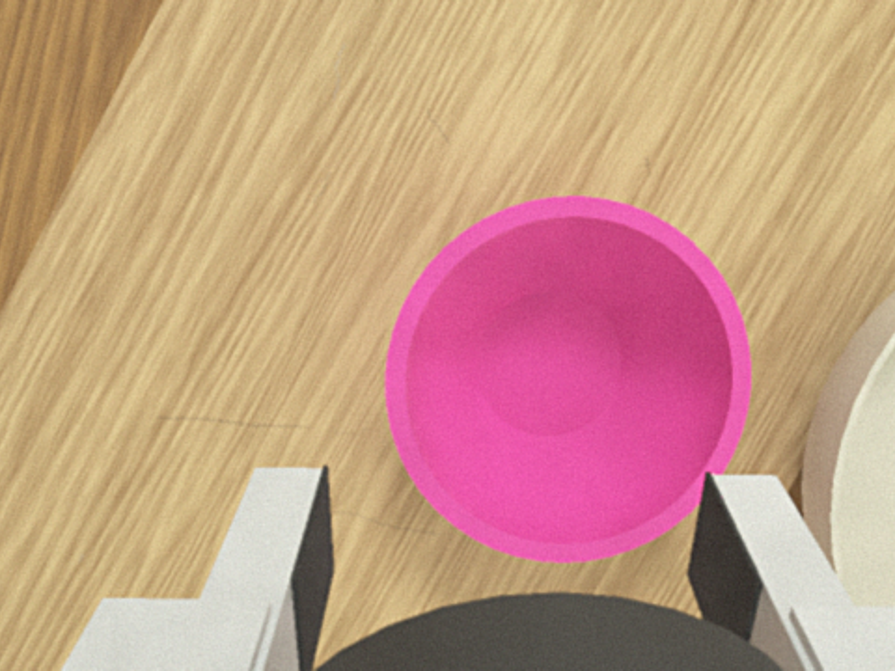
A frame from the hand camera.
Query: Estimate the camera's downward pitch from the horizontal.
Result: 84 degrees
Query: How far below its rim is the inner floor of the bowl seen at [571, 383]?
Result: 3 centimetres
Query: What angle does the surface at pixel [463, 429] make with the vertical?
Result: 43 degrees
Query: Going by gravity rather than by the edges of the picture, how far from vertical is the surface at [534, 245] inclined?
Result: 34 degrees
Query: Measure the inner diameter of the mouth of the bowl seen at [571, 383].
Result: 7 centimetres
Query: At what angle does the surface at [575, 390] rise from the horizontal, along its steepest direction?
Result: 0 degrees
